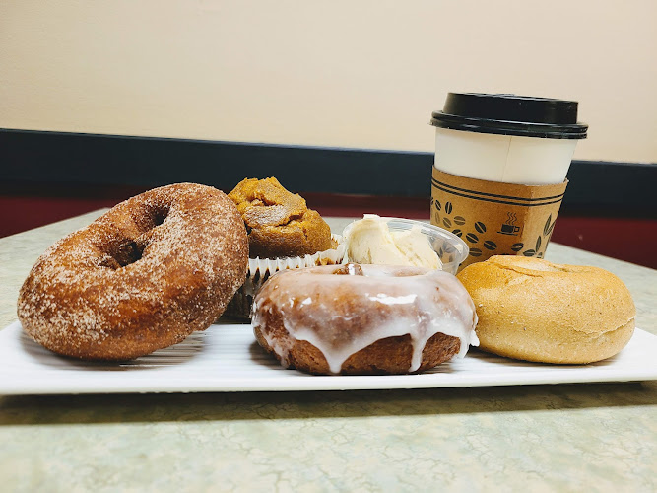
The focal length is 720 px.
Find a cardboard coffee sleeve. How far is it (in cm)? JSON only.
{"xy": [495, 214], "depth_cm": 43.1}
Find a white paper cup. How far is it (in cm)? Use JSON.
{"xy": [506, 138], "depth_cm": 41.7}
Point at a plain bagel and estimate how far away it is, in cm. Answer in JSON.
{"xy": [549, 310], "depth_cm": 35.3}
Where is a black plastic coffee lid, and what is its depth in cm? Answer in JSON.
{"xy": [510, 116], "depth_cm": 41.5}
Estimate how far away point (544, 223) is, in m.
0.44
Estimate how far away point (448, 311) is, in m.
0.34
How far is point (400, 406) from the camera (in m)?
0.32
